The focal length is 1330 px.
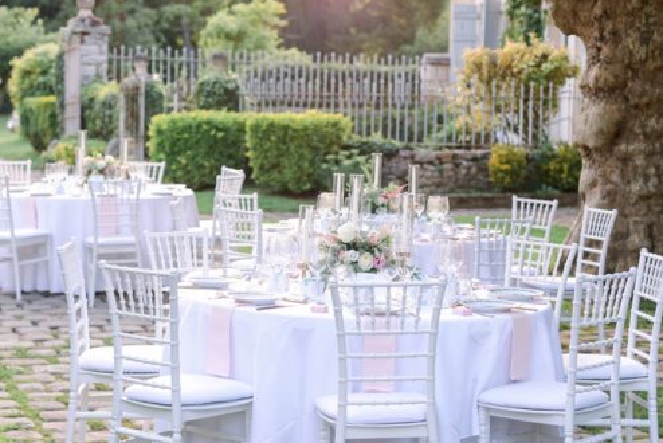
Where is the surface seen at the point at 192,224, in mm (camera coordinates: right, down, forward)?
(-1337, 32, 12802)

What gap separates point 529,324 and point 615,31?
19.4ft

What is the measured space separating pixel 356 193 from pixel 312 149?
13406mm

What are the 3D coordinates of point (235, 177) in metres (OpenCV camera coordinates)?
(-0.91, -0.41, 12.61)

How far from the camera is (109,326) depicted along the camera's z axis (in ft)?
33.2

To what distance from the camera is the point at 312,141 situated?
799 inches

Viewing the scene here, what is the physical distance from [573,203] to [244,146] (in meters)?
5.28

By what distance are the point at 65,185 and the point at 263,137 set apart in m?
8.24

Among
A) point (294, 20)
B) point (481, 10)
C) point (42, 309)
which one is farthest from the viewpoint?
point (294, 20)

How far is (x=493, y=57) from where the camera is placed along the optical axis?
68.1 feet

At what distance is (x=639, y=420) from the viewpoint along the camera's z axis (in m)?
5.96

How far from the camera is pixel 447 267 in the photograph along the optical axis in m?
6.27

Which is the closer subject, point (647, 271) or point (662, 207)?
point (647, 271)

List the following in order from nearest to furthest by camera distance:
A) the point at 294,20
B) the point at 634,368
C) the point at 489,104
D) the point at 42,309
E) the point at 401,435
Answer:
1. the point at 401,435
2. the point at 634,368
3. the point at 42,309
4. the point at 489,104
5. the point at 294,20

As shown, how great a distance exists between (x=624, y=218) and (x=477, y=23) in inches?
575

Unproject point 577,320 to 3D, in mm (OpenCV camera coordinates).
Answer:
(1026, 411, 5522)

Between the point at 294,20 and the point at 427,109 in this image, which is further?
the point at 294,20

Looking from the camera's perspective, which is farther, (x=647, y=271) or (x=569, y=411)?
(x=647, y=271)

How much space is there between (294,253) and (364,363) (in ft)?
3.24

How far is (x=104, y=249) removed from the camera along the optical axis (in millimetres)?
11370

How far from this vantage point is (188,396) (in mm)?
5513

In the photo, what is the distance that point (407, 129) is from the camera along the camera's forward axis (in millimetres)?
21804

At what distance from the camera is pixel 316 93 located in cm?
2332
